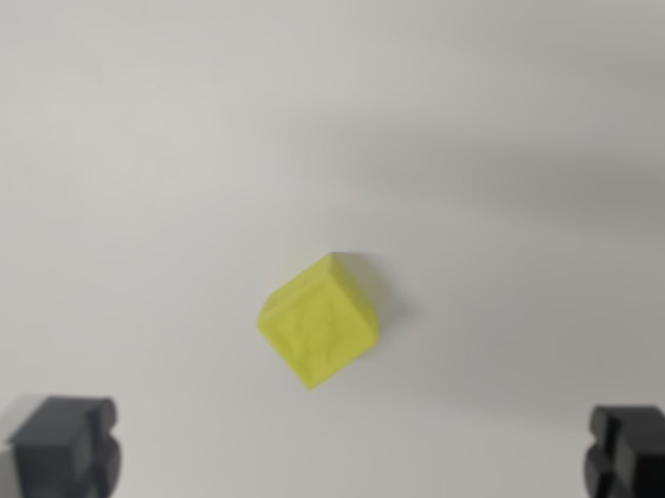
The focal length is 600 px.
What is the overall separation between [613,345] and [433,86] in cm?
21.1

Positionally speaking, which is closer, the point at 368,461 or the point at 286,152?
the point at 286,152

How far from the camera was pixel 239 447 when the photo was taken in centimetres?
42.1

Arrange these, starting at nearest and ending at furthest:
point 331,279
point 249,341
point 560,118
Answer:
point 331,279, point 560,118, point 249,341

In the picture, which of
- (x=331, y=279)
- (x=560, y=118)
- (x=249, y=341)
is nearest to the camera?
(x=331, y=279)

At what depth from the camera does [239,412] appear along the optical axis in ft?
1.363

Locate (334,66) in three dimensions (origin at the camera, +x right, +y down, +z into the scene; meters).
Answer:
(0.001, -0.110, 0.366)

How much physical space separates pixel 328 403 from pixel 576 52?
277 mm

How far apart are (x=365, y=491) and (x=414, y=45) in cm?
30.4

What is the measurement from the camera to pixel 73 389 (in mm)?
414

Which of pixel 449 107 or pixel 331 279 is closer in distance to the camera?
pixel 331 279

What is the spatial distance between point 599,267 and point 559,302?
0.034m

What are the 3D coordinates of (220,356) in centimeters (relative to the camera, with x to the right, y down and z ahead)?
(-7.5, 7.3, 40.7)

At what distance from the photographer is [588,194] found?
1.242 feet

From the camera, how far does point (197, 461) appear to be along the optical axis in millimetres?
424

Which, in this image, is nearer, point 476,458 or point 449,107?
point 449,107

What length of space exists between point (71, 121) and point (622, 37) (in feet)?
1.108

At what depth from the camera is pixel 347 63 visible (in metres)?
0.366

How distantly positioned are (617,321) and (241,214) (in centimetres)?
25.9

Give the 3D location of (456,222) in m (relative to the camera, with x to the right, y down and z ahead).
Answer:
(0.080, -0.017, 0.385)

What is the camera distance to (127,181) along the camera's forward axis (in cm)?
38.4

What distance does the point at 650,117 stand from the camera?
0.368 metres

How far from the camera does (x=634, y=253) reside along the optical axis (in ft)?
1.265
